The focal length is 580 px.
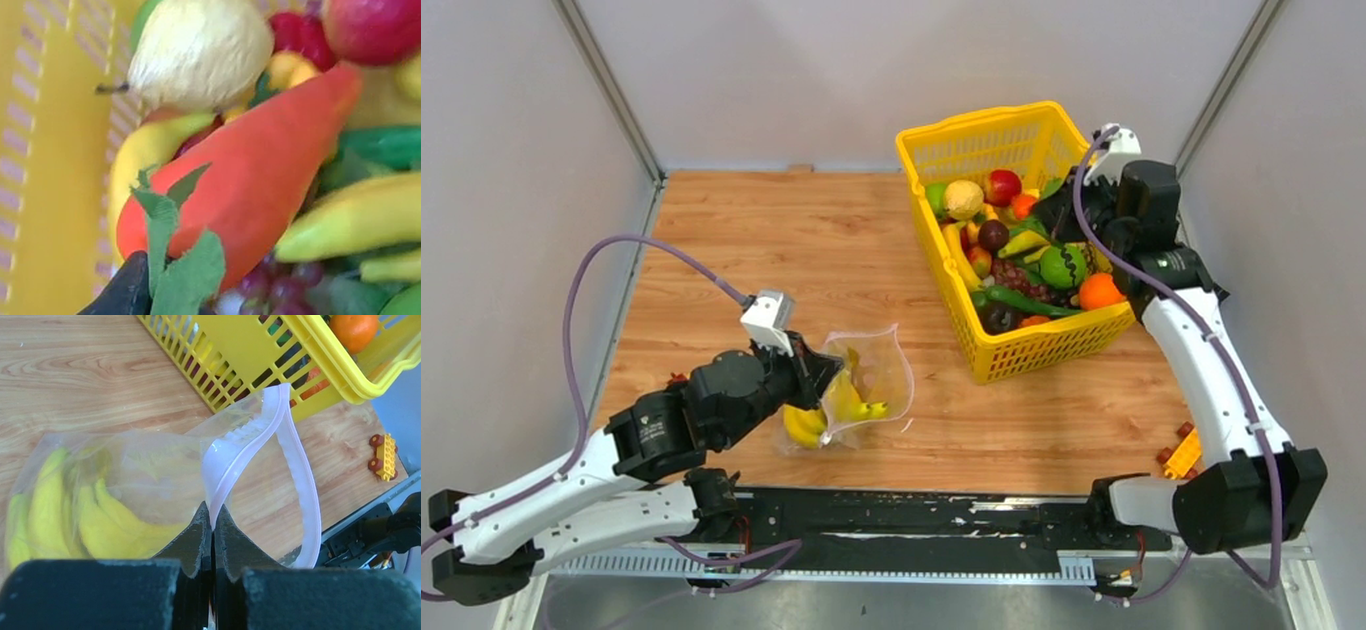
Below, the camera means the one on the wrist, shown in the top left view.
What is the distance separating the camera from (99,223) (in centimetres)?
36.6

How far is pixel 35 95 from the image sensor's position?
12.81 inches

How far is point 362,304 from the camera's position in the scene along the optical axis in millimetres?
347

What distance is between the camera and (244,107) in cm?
37.5

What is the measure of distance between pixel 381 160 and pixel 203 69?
160 millimetres

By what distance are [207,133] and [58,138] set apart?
94 millimetres

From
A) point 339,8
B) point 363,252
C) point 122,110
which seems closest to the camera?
point 363,252

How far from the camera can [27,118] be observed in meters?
0.313

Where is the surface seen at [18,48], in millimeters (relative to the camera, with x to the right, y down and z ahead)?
(-104, -59, 314)

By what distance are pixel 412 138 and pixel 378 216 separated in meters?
0.131

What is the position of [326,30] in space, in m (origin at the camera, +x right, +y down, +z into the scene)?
(0.074, -0.081, 0.384)

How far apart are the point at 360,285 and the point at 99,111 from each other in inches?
7.86

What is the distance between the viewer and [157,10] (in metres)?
0.336

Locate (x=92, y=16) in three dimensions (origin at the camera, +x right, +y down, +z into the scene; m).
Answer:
(-0.079, -0.094, 0.393)

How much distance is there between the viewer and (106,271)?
366 mm

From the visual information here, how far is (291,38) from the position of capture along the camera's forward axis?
402 mm

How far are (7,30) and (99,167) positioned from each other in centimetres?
10.6

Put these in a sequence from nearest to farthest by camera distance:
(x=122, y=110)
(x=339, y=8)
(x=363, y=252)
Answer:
(x=363, y=252), (x=339, y=8), (x=122, y=110)

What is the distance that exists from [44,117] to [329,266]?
7.49 inches

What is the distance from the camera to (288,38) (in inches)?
15.85

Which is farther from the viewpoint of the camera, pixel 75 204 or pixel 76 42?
pixel 76 42

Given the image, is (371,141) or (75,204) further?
(371,141)
